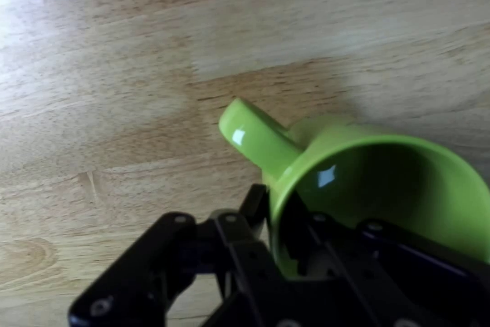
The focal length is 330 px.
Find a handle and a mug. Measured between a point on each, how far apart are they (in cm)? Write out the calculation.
Handle: pixel (251, 131), depth ≈ 14.5 cm
Mug: pixel (364, 171), depth ≈ 22.0 cm
Gap across the image ≈ 8.6 cm
Depth gap = 22.0 - 14.5 = 7.5 cm
Total distance = √(gap across the image² + depth gap²) = √(8.6² + 7.5²) = 11.4 cm
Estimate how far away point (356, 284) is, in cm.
8.5
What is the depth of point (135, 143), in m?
0.25
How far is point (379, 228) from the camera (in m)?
0.12
